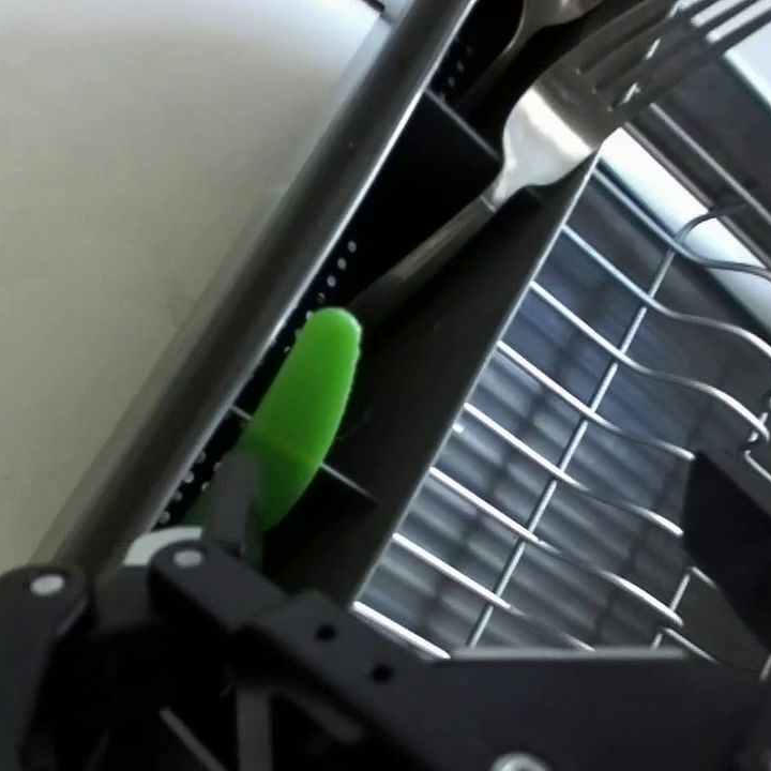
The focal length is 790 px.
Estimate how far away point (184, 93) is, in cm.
32.8
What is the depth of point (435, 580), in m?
0.33
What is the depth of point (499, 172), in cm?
21.5
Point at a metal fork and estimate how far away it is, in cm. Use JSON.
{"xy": [605, 81], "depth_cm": 20.6}
